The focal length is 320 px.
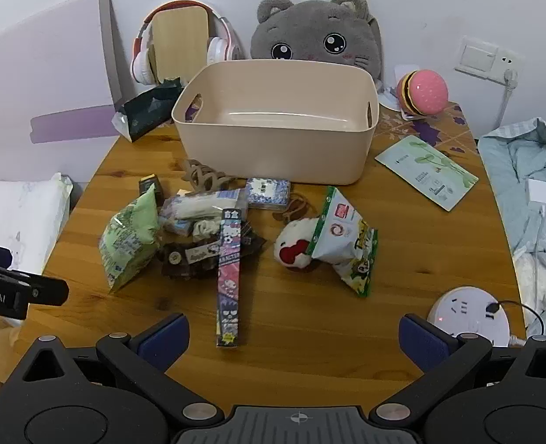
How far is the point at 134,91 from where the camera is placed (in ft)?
2.50

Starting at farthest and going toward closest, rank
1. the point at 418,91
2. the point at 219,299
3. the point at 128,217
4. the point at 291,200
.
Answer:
the point at 418,91
the point at 291,200
the point at 128,217
the point at 219,299

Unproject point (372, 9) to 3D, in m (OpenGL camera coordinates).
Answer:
(0.187, 0.428, -0.533)

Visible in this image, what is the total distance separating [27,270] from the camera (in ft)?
2.54

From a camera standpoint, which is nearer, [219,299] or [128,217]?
[219,299]

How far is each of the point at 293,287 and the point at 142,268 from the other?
20.6cm

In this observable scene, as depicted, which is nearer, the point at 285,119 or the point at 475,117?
the point at 285,119

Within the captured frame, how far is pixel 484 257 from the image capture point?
1.321 feet

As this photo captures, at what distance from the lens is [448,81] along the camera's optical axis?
2.019 feet

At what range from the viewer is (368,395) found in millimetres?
309

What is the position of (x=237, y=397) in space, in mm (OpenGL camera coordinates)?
(-41, -187, -316)

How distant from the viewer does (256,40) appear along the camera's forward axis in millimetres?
580

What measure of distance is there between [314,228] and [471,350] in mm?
317

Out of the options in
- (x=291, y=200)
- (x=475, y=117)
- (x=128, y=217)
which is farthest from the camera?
(x=475, y=117)

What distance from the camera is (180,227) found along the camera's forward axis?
0.43 metres

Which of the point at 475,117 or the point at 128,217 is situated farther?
the point at 475,117

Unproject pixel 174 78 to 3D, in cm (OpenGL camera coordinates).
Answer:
(-21.0, 30.1, -62.2)

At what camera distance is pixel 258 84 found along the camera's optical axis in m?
0.56

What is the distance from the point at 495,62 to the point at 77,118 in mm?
1019

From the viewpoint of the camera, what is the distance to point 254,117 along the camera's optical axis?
60.1 cm

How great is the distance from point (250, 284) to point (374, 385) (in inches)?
7.50

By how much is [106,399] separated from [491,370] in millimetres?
99

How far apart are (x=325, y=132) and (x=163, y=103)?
37.6 cm
